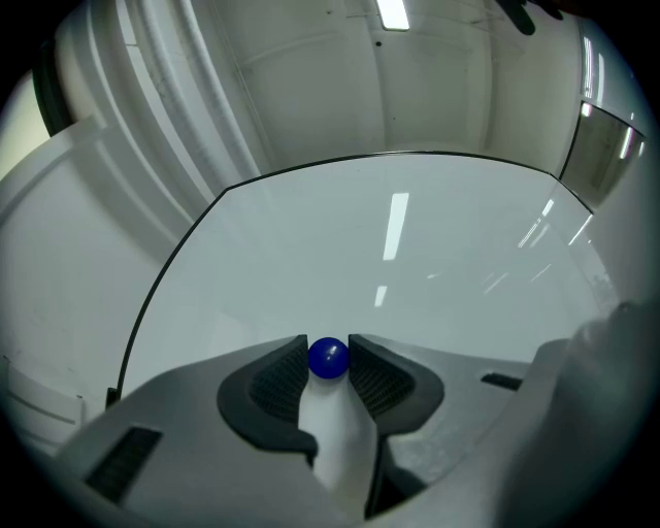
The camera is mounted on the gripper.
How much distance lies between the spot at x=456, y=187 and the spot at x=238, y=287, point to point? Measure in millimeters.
About 366 mm.

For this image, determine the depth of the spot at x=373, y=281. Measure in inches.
It's roughly 5.6 in from the lens.

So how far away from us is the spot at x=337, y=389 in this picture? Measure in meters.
It's roughly 0.095 m from the lens.

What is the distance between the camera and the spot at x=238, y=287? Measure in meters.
The depth is 0.172 m.

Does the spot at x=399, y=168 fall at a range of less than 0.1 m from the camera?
no

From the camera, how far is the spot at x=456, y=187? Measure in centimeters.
About 21.1 cm.

